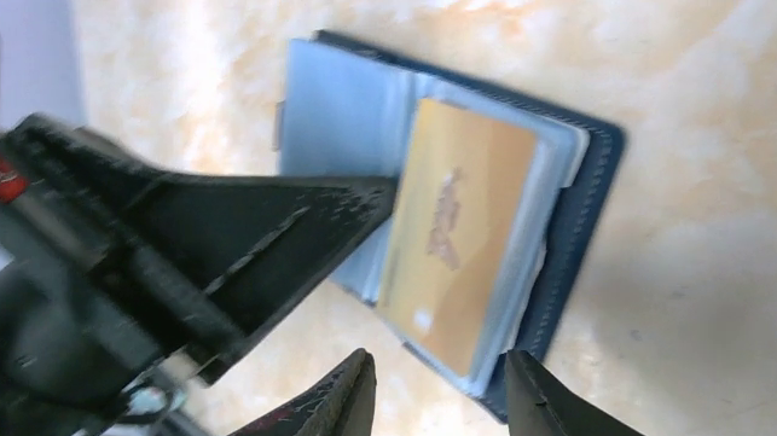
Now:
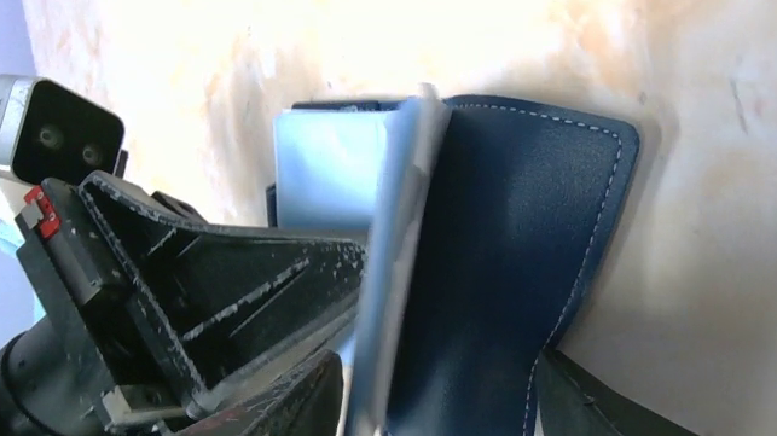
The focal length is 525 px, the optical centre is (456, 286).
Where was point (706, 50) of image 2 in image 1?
out of view
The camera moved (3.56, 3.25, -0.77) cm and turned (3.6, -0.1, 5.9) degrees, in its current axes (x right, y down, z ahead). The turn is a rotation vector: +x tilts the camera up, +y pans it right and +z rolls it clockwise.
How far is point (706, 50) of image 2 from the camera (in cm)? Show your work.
Match in image 1: out of view, so can't triangulate
Depth ≈ 11.2 cm
